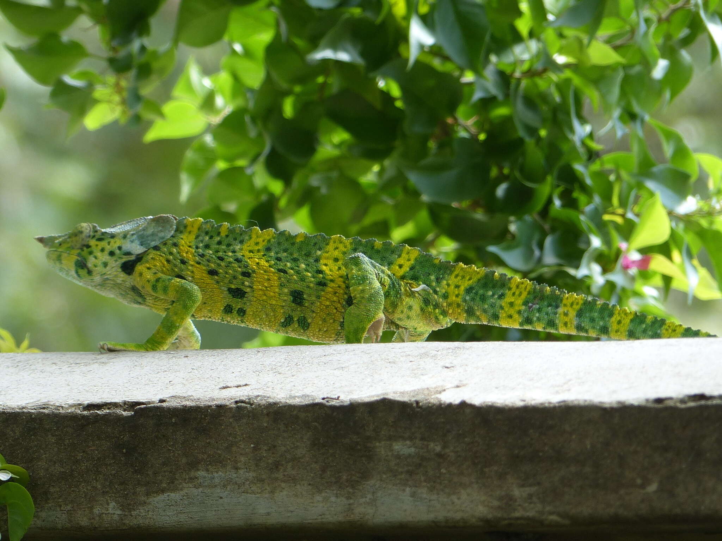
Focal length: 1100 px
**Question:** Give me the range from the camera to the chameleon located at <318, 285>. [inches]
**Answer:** It's 21.4 in away.

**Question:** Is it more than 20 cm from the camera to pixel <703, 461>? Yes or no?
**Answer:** Yes

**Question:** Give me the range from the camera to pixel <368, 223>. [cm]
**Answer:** That's 65.9 cm.

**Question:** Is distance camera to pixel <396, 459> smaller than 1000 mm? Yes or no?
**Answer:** Yes

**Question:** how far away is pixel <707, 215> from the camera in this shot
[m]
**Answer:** I'd say 0.616 m.

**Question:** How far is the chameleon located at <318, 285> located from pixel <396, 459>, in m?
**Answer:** Roughly 0.149 m in a straight line.

